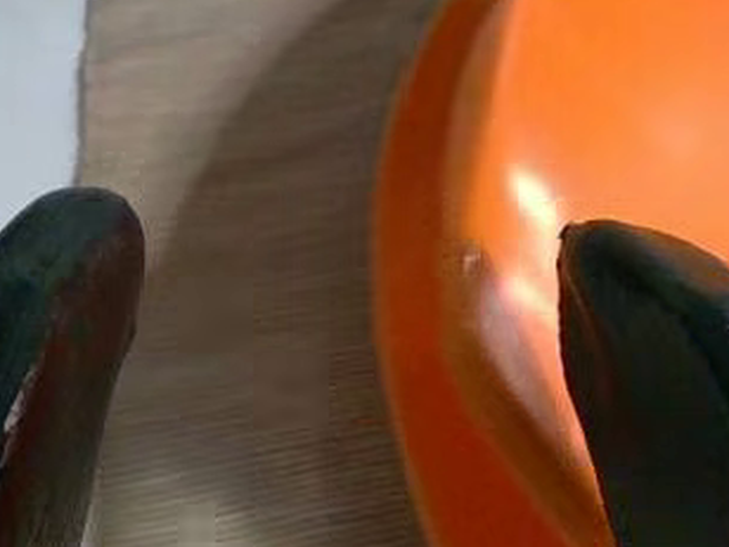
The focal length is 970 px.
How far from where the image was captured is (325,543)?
168mm

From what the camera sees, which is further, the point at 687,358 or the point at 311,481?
the point at 311,481

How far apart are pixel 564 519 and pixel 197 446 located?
0.08m

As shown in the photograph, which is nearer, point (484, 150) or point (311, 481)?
point (484, 150)

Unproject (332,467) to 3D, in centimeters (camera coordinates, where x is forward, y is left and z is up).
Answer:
(17.5, 0.6, -3.4)

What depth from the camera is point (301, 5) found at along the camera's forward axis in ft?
0.80

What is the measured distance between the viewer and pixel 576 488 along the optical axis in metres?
0.11

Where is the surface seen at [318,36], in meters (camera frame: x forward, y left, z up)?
(0.238, 0.012, 0.060)

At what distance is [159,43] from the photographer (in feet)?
0.77

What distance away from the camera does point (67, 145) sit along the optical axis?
219mm

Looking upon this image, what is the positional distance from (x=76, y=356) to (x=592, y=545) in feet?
0.20

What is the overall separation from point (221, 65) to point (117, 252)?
0.480 ft

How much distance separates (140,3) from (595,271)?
184mm

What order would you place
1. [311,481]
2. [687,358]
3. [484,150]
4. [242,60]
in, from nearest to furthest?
1. [687,358]
2. [484,150]
3. [311,481]
4. [242,60]

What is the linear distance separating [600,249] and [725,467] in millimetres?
28

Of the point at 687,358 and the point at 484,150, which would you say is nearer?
the point at 687,358

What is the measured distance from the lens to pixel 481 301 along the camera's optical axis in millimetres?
118

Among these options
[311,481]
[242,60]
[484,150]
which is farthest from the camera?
[242,60]

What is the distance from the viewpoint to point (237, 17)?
0.789 ft

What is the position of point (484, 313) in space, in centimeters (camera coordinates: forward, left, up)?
(11.7, -1.4, -0.5)

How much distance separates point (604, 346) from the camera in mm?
94

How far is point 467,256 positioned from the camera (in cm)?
12.0

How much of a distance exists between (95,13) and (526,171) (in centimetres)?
15.0
